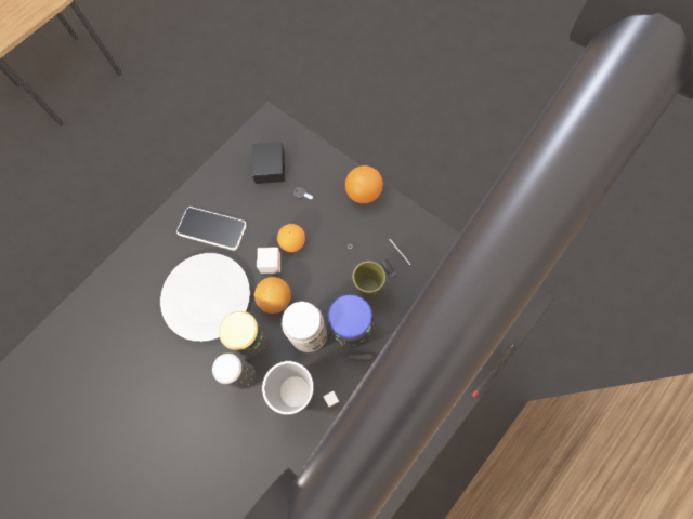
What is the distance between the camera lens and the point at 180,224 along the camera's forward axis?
106.0 cm

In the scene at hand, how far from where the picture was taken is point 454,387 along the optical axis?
31.4 centimetres

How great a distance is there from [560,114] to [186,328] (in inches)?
33.46

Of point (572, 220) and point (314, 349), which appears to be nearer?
point (572, 220)

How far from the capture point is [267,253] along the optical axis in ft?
3.253

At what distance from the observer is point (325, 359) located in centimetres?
95.5

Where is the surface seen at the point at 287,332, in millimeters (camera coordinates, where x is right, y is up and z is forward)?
(-108, -132, 839)

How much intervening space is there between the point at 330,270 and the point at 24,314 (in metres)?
1.577

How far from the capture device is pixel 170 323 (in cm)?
96.9

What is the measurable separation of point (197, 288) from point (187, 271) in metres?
0.043

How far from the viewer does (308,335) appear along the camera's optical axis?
836 millimetres

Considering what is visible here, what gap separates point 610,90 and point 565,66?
223.1 cm

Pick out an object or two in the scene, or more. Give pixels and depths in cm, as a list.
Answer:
- can (243, 334): 86.6 cm
- phone (211, 228): 105.4 cm
- plate (204, 295): 100.4 cm

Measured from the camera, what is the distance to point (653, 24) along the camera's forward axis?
290mm

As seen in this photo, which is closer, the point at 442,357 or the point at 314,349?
the point at 442,357

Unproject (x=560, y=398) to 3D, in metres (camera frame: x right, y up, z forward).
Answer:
(0.628, -0.412, 1.432)

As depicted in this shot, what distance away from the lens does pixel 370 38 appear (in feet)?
7.574
